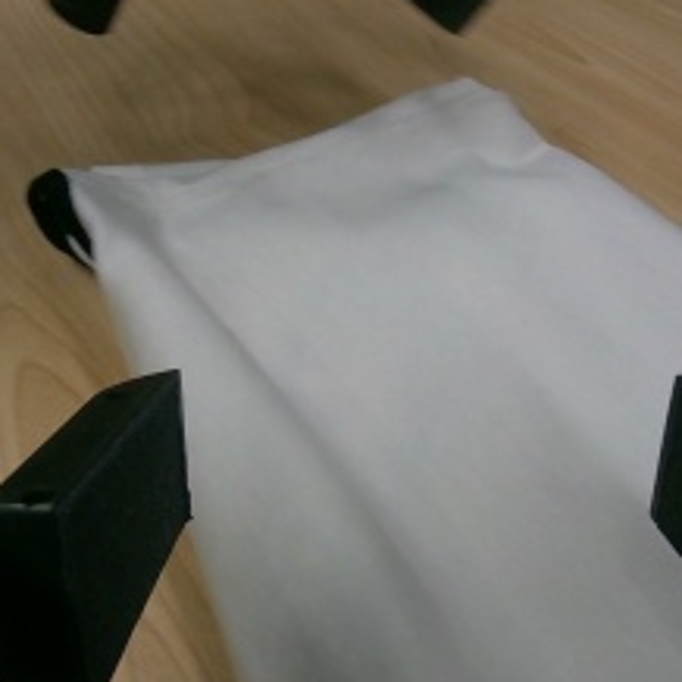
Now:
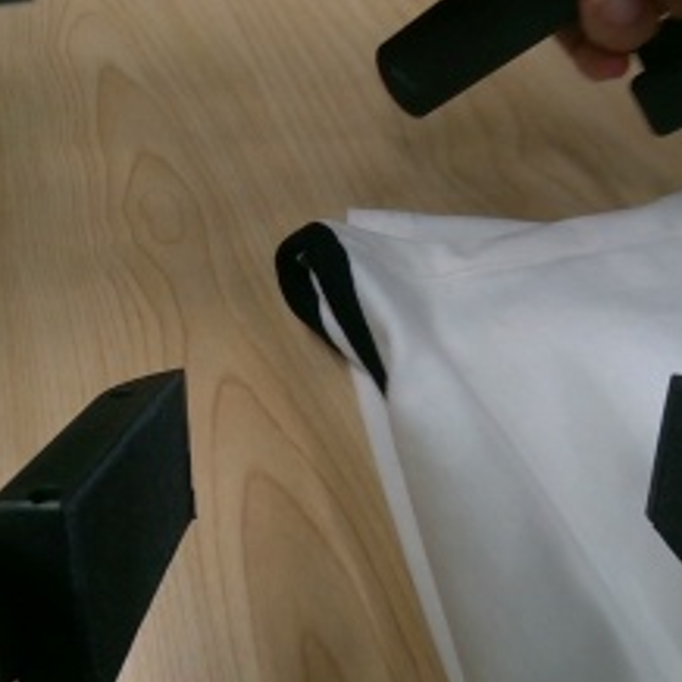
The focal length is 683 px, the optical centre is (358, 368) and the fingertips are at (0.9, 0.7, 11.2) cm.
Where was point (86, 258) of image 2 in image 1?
out of view
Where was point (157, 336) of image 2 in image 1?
out of view
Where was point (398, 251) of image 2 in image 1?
[132, 186]
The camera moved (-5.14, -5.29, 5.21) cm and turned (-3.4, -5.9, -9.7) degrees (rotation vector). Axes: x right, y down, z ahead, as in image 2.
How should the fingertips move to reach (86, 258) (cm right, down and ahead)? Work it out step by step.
Match in image 1: out of view, so can't triangulate
Estimated depth ≈ 19.8 cm
Right of the camera = (x − centre x) × depth ÷ focal length = (86 − 358) × 19.8 ÷ 683 = -7.9 cm
Down from the camera = (y − centre y) × depth ÷ focal length = (258 − 368) × 19.8 ÷ 683 = -3.2 cm
Offset = (right, down, depth) − fingertips = (-7.9, -3.2, 19.8) − (0.9, 0.7, 11.2) = (-8.8, -3.9, 8.6) cm
Between the fingers? no
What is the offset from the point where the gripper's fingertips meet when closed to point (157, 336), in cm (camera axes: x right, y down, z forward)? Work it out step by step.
Match in image 1: out of view, so can't triangulate
Estimated depth ≈ 18.2 cm
Right of the camera = (x − centre x) × depth ÷ focal length = (157 − 358) × 18.2 ÷ 683 = -5.4 cm
Down from the camera = (y − centre y) × depth ÷ focal length = (336 − 368) × 18.2 ÷ 683 = -0.9 cm
Offset = (right, down, depth) − fingertips = (-5.4, -0.9, 18.2) − (0.9, 0.7, 11.2) = (-6.3, -1.6, 7.0) cm
Between the fingers? no
